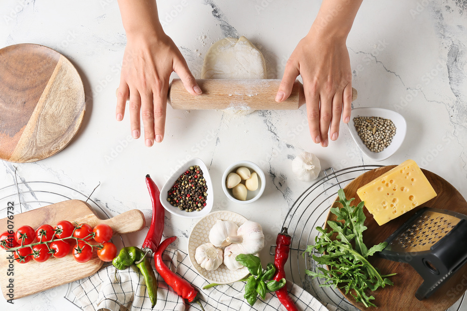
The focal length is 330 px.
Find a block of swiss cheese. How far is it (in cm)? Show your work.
Pixel: (396, 192)
Endpoints: (365, 206), (426, 177)
Apparent span = sqrt((426 - 365)^2 + (206 - 177)^2) = 68 px
Actual span ≈ 9.9 cm
Depth = focal length * actual span / apparent span = 330 * 9.9 / 68 = 48.0 cm
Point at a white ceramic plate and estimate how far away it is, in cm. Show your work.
Pixel: (204, 238)
Endpoints: (209, 214), (219, 283)
Apparent span = sqrt((219 - 209)^2 + (283 - 214)^2) = 70 px
Actual span ≈ 11.9 cm
Depth = focal length * actual span / apparent span = 330 * 11.9 / 70 = 56.1 cm
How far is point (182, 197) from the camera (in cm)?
58.9
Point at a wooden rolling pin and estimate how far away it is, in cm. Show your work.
Pixel: (236, 95)
Endpoints: (116, 92), (355, 95)
Apparent span = sqrt((355 - 116)^2 + (95 - 92)^2) = 239 px
Actual span ≈ 38.8 cm
Depth = focal length * actual span / apparent span = 330 * 38.8 / 239 = 53.6 cm
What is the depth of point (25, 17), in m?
0.643
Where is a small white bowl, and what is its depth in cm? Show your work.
Pixel: (385, 115)
Endpoints: (351, 116), (401, 143)
Apparent span = sqrt((401 - 351)^2 + (143 - 116)^2) = 57 px
Actual span ≈ 9.9 cm
Depth = focal length * actual span / apparent span = 330 * 9.9 / 57 = 57.3 cm
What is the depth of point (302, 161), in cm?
57.2
